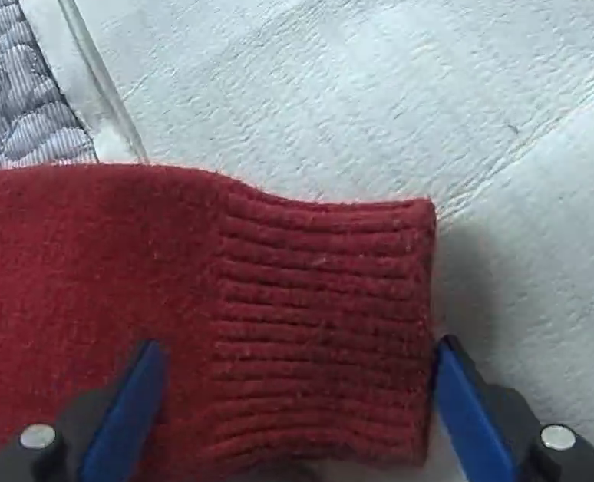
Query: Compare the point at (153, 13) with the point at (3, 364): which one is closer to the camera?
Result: The point at (3, 364).
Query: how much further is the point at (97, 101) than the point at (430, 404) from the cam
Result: 36 mm.
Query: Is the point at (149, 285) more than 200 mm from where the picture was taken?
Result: No.
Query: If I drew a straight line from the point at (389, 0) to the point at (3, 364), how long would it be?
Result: 156 mm.
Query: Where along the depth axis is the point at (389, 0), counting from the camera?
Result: 127 mm.
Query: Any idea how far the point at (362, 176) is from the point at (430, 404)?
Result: 58 mm.
